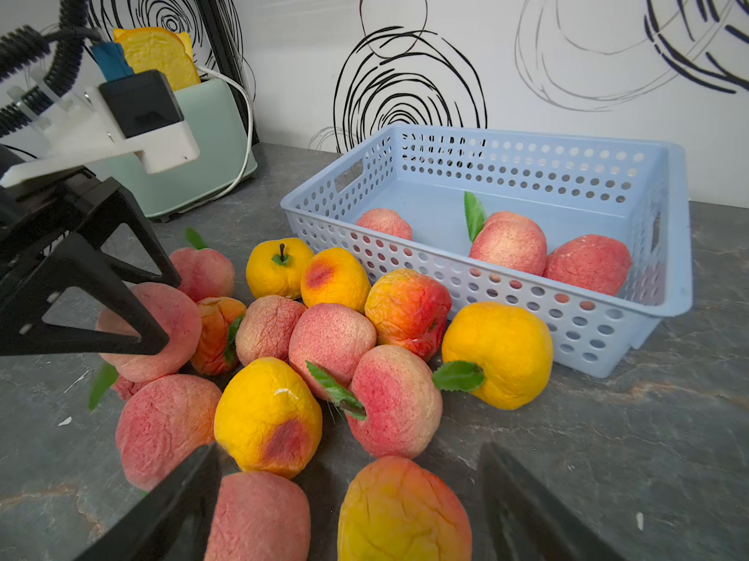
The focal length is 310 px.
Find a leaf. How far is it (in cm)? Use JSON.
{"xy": [344, 398], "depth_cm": 20.5}
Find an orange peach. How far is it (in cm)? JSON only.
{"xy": [410, 302], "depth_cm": 24.0}
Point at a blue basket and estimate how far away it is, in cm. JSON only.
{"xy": [609, 188], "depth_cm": 36.5}
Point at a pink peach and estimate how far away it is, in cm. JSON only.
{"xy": [166, 302], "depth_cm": 22.6}
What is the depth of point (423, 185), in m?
0.499
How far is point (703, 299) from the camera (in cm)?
28.0
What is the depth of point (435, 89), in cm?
53.2
